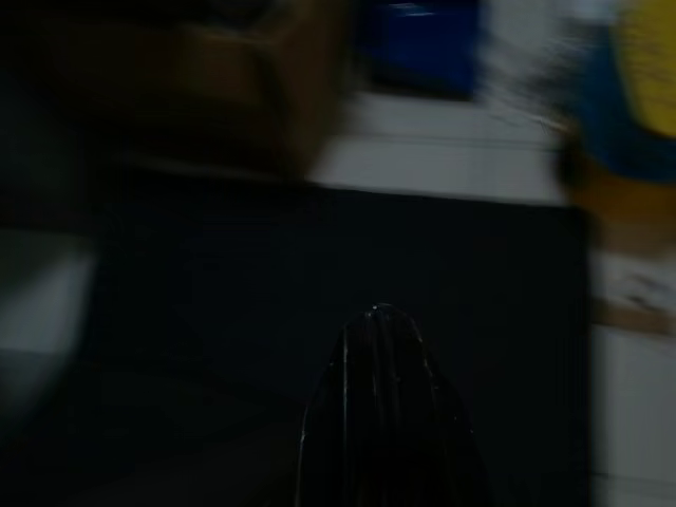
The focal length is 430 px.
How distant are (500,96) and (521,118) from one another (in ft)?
0.23

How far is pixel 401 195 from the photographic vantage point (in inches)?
33.42

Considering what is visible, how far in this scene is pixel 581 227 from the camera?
81.6 cm

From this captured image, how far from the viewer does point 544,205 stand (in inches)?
32.84

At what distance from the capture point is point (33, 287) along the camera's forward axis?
88.0cm

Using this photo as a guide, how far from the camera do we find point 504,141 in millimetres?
884

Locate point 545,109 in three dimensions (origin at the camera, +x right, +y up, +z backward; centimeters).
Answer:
(43.7, 29.4, -89.9)

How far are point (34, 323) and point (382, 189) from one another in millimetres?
747

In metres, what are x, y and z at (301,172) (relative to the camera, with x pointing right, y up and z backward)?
(-0.074, 0.153, -0.865)

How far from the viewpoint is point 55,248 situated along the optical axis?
2.965ft

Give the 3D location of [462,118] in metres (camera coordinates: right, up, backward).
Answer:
(0.264, 0.276, -0.909)

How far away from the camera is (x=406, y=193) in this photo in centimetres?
85.1

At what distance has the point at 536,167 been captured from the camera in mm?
861

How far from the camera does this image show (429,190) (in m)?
0.85

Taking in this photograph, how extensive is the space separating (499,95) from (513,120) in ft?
0.23
